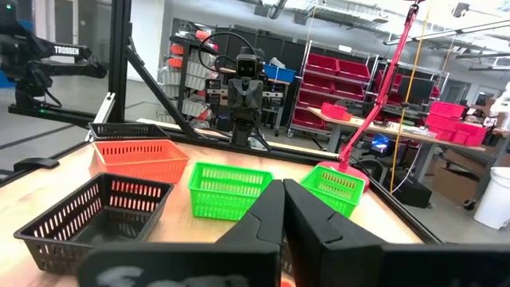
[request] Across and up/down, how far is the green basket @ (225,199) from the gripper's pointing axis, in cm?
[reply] The sideways and vertical offset from the gripper's axis to the green basket @ (225,199) is 5.7 centimetres to the left and 16.6 centimetres down.
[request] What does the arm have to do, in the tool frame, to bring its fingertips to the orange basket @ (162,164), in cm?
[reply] Using the gripper's own axes, the move from the fingertips to the orange basket @ (162,164) is 17.7 centimetres to the left, 13.8 centimetres down and 32.4 centimetres forward.
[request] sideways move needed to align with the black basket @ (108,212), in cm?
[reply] For the fingers to line up with the black basket @ (108,212), the hand should shift 22.3 centimetres to the left.
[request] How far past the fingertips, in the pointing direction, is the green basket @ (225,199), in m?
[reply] For the fingertips to be even with the green basket @ (225,199), the arm must advance 0.255 metres.
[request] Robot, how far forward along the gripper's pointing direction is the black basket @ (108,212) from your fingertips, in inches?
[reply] Depth-wise, along the approach, the black basket @ (108,212) lies in front of the fingers by 8.6 inches.
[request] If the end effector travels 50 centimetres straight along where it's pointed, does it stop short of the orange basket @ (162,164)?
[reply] No.
